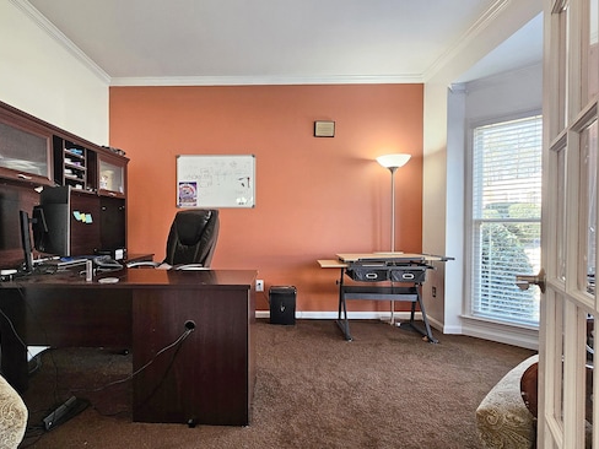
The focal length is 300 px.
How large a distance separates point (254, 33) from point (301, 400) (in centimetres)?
281

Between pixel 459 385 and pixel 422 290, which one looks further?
pixel 422 290

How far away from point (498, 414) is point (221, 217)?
278cm

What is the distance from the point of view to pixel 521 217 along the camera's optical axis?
2.90 m

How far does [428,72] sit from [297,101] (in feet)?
4.51

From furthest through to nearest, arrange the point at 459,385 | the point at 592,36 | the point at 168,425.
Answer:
the point at 459,385 → the point at 168,425 → the point at 592,36

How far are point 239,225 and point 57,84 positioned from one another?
210cm

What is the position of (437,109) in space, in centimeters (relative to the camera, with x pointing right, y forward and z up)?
(136, 326, 116)

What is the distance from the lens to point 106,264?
1.91 metres

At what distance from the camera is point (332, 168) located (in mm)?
3411

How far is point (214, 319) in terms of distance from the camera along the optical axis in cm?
152

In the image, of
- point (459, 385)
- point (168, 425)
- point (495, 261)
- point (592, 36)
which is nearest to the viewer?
point (592, 36)

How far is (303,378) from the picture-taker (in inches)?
83.5

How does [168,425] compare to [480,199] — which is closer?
[168,425]

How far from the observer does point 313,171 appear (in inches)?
134

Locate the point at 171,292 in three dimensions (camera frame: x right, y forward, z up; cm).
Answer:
(-67, 149, -35)

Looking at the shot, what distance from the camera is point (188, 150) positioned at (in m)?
3.24

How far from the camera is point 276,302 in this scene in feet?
10.2

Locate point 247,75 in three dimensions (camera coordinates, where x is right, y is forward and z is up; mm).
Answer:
(-591, 3235, 1624)

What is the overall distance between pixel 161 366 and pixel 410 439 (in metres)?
1.33

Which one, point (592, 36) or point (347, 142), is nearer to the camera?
point (592, 36)

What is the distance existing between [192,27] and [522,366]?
311cm

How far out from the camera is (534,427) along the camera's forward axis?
1.12 meters
